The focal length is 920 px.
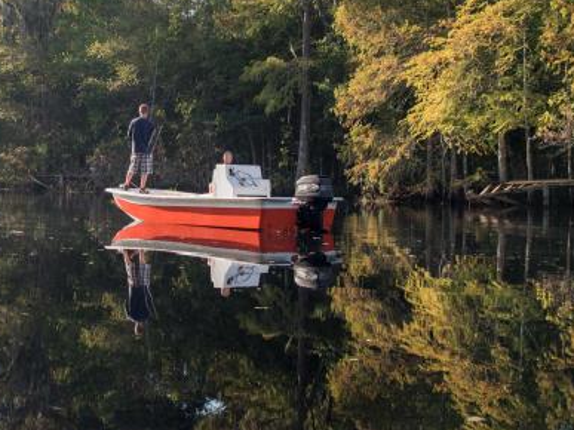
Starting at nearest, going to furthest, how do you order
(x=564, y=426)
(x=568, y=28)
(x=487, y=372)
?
(x=564, y=426) → (x=487, y=372) → (x=568, y=28)

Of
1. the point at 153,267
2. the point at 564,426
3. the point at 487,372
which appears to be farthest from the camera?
the point at 153,267

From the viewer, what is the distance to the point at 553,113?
2808cm

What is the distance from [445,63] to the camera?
94.1 feet

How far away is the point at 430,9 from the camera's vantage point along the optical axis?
1236 inches

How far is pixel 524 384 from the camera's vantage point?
6791 millimetres

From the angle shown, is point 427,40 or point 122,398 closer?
point 122,398

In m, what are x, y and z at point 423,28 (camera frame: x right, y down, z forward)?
(4.39, -6.06, 30.56)

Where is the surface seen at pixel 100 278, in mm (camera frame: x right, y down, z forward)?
(-2444, 830, 11823)

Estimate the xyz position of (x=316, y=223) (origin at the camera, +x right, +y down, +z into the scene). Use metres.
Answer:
(0.57, 0.16, 18.47)

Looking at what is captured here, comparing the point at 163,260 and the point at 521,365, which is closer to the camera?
the point at 521,365

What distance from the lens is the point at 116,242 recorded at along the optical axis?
16646 millimetres

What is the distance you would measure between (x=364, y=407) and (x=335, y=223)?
1693cm

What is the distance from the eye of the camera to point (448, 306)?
33.0 feet

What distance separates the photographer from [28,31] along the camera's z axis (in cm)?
4191

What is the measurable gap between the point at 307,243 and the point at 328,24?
19742 mm

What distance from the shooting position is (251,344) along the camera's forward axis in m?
7.90

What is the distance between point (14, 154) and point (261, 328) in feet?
116

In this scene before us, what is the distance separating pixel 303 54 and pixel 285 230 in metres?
15.8

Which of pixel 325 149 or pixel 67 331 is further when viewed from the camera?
pixel 325 149

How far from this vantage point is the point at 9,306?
369 inches

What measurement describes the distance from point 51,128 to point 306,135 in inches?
624

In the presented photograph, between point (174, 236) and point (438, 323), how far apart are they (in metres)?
9.59
